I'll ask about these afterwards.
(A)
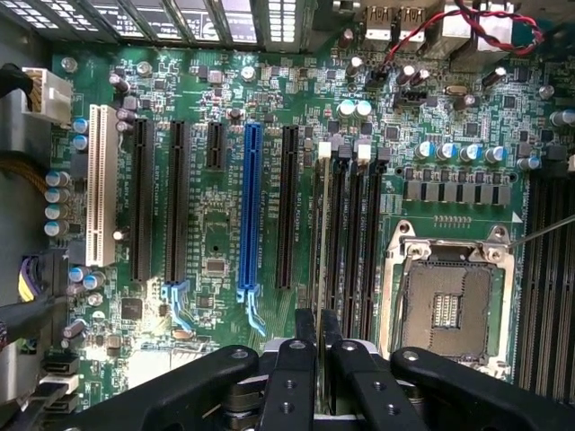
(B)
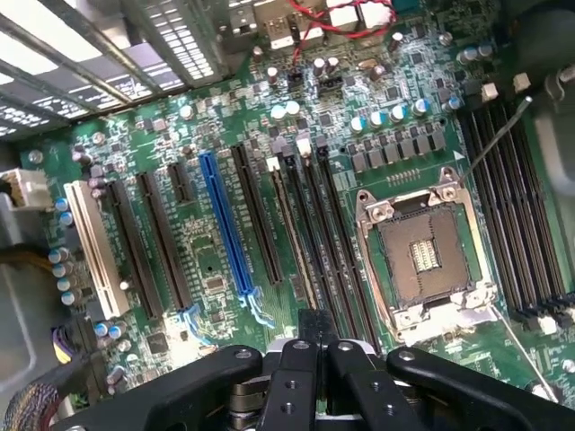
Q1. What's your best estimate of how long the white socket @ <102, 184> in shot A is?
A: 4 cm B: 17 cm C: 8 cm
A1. C: 8 cm

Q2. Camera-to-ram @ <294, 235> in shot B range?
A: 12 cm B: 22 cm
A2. B: 22 cm

